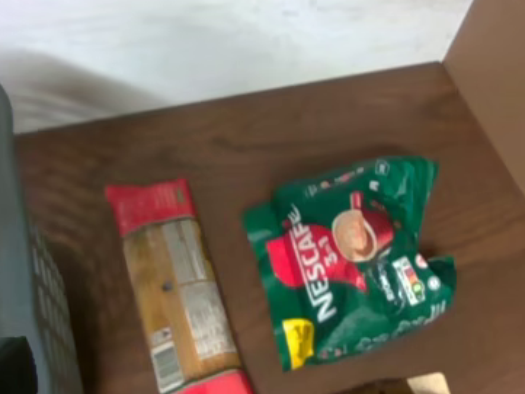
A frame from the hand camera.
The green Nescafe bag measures 0.180 metres across.
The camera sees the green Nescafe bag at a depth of 0.470 metres.
